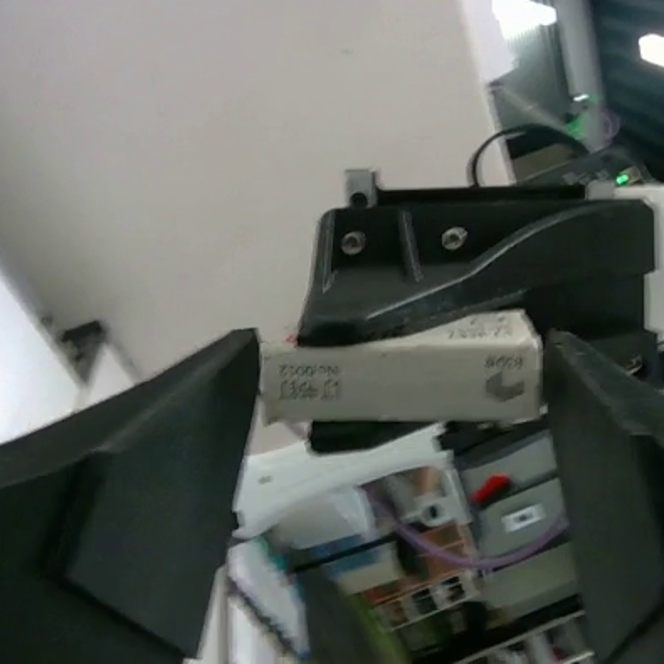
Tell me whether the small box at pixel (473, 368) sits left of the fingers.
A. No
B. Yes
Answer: A
